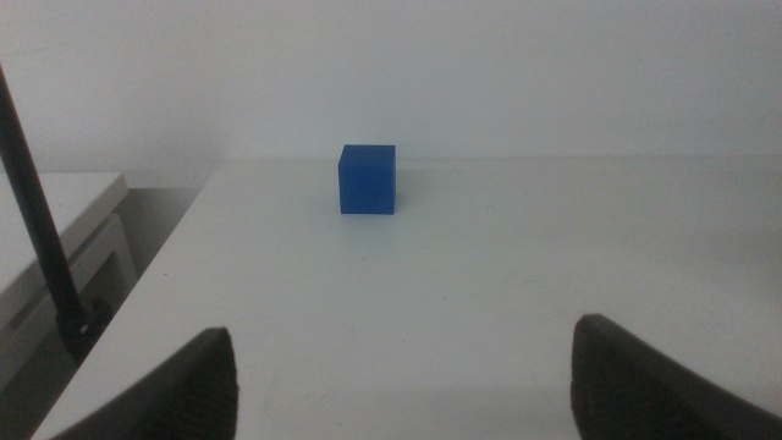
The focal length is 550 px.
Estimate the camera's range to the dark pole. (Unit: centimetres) 41.3
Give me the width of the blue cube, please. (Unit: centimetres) 5.2
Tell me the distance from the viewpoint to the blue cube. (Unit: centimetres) 51.3
